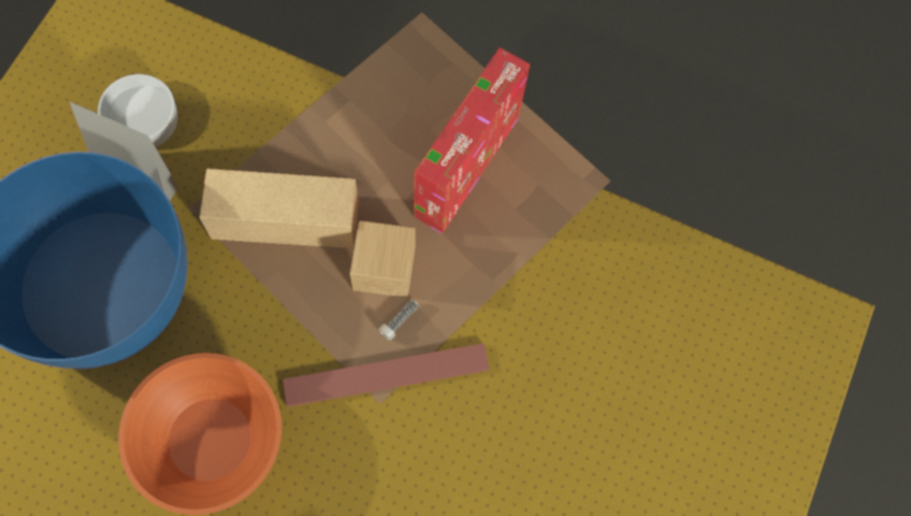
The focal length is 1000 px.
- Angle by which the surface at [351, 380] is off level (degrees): 0
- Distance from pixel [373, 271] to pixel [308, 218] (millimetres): 76
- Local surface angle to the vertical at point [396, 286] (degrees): 0
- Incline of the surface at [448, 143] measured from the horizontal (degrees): 0
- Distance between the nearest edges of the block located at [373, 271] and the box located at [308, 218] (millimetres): 6
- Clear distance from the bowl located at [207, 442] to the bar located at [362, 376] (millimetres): 27
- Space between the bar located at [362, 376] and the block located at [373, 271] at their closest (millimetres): 57
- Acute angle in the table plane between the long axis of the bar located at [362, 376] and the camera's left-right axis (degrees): 11
